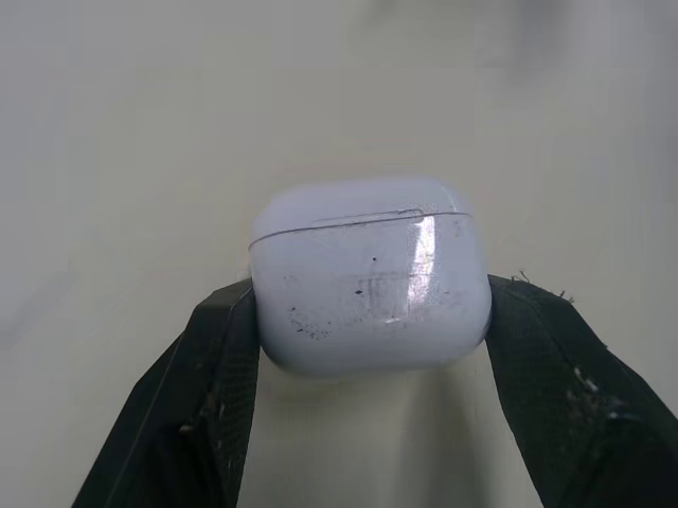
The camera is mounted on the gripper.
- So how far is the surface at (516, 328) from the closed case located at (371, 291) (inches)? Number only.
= 1
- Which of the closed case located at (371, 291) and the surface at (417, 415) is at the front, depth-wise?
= closed case located at (371, 291)
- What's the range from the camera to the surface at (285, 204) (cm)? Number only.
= 9
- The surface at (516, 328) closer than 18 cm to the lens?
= yes
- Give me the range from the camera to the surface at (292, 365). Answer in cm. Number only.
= 8
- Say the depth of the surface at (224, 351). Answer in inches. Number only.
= 3
